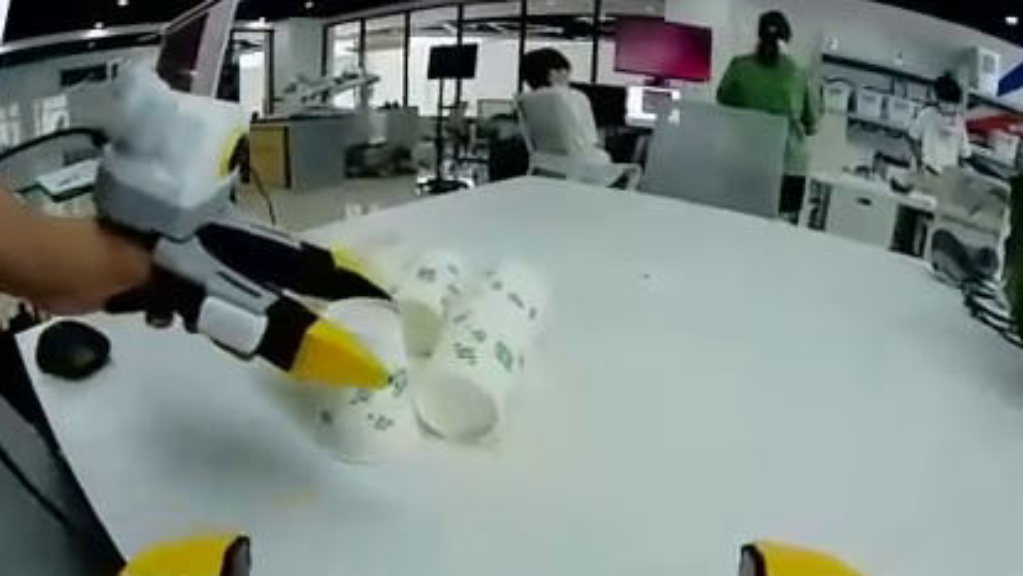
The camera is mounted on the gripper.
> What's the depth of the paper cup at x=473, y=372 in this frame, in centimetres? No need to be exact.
Around 31 cm.
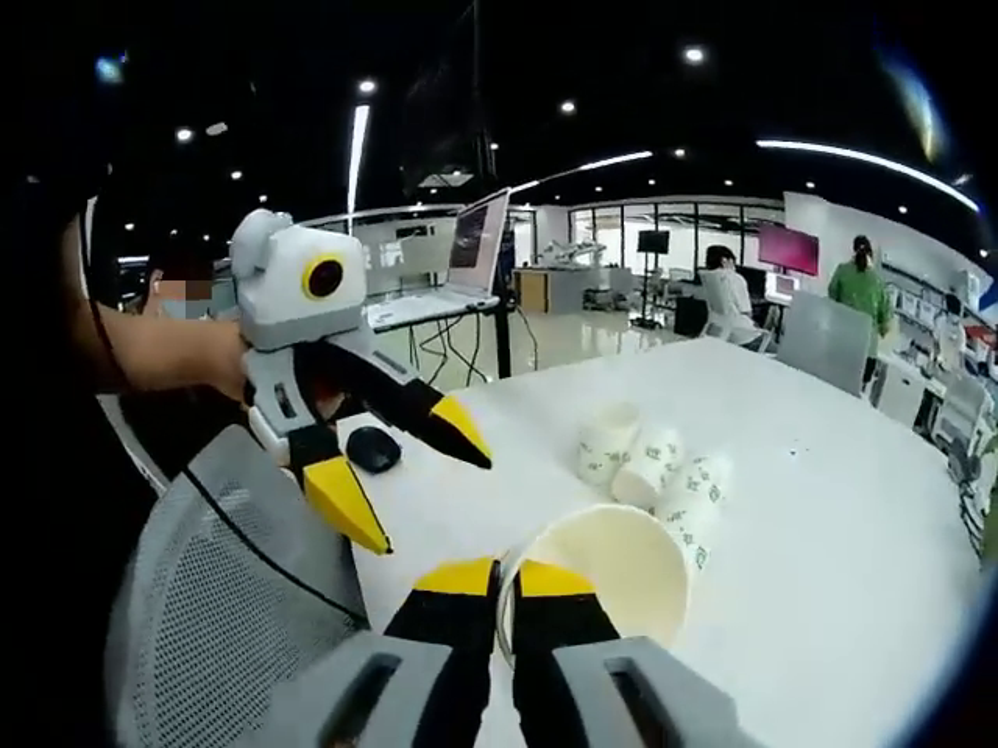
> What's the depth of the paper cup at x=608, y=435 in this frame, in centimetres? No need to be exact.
Around 33 cm.
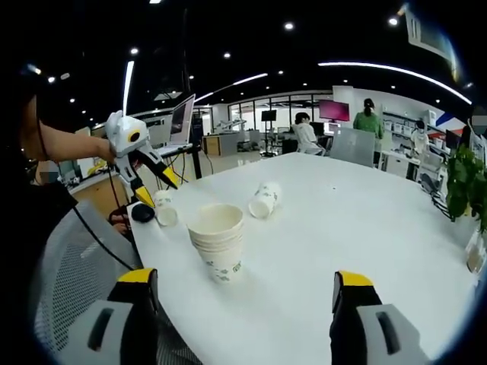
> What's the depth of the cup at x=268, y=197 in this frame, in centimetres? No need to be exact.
Around 37 cm.
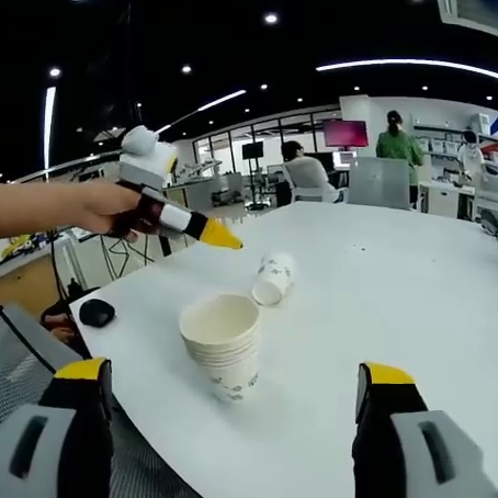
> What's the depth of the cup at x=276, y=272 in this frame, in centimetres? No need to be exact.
Around 38 cm.
